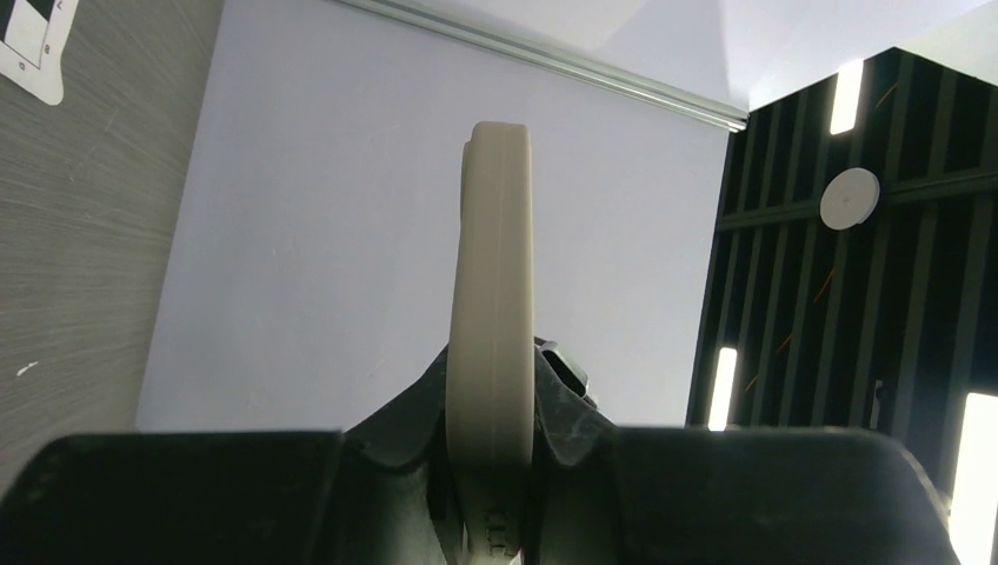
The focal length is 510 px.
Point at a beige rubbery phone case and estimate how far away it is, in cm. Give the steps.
Position in the image: (490, 353)
Endpoints: (450, 342), (532, 342)
Span in pixels = 532 - 450 = 82 px
Actual span ~ 1.3 cm
Distance from the camera = focal length * actual span / span in pixels = 510 * 1.3 / 82 = 8.1 cm
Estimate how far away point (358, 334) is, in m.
0.815
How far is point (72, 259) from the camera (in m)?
0.465
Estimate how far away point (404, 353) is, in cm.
83.7
